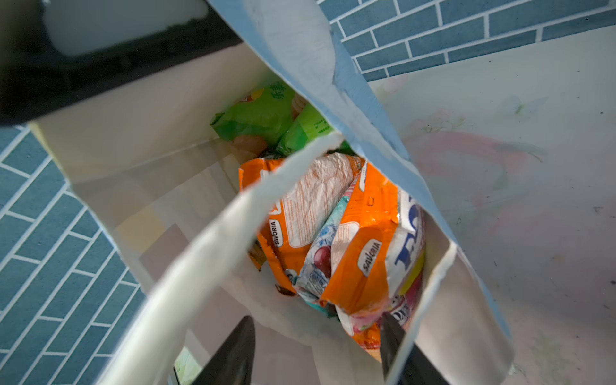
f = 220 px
estimated depth of the spot at (81, 50): 6.2 cm
table (x, y): (533, 200)
distant one of the spot at (538, 175), the spot at (431, 59): the spot at (431, 59)
